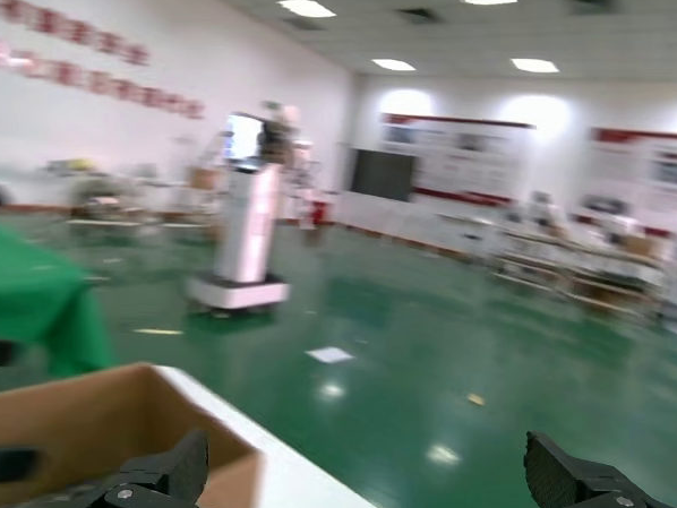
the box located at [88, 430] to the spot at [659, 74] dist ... 6.95 meters.
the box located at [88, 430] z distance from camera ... 0.54 meters.
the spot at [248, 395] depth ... 2.24 meters.
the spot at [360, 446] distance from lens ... 1.98 meters.
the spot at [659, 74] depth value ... 5.43 meters.
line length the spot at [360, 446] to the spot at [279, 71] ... 6.06 meters.
